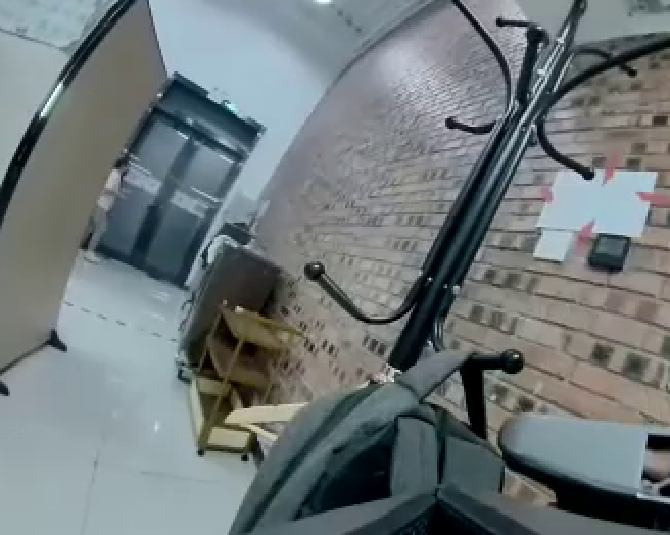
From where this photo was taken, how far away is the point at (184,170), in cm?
455.1

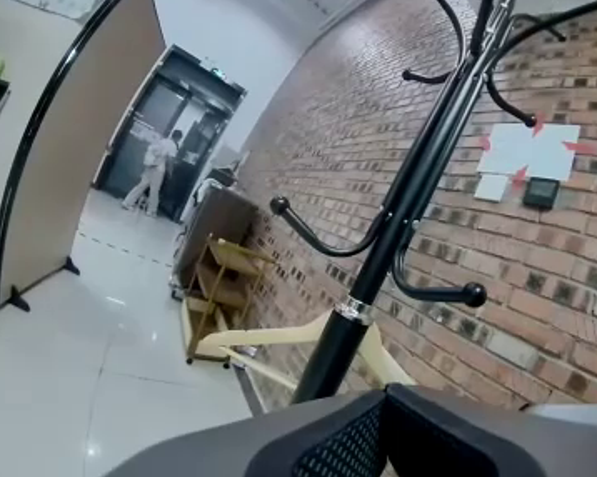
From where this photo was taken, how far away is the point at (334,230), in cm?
114.9

